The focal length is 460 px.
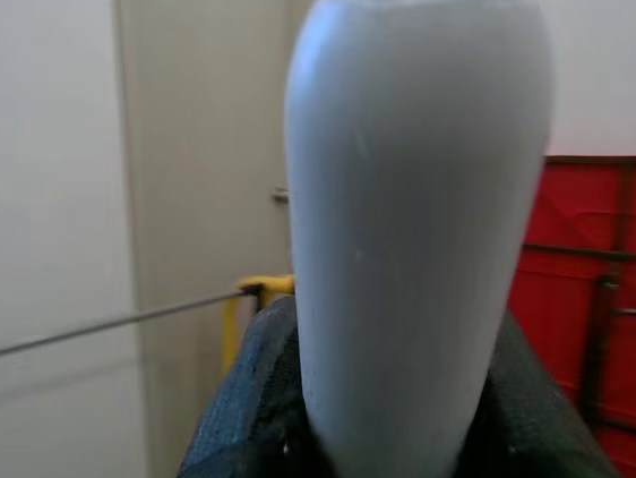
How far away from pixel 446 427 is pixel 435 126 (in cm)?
3.8

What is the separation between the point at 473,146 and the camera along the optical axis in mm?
56

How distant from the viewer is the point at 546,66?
6.0 centimetres

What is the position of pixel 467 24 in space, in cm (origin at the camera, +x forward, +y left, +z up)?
(5.4, -1.8, 2.6)

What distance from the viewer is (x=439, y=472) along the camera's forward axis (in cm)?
6.1

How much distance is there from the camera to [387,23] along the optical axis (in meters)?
0.055

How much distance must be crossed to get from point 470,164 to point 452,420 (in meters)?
0.032

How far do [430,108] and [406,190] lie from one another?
10mm

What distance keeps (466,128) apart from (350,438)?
0.042 metres

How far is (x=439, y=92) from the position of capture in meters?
0.055

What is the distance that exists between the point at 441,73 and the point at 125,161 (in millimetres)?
1044

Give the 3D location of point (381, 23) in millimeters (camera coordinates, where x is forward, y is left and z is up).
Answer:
(55, -8, 26)

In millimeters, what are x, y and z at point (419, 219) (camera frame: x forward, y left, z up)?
(60, -13, 3)

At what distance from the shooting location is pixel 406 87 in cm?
5.5

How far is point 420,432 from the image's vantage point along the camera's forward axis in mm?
58

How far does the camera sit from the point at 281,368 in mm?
63

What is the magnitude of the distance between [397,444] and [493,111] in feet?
0.142

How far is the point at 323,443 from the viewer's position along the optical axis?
6.2cm
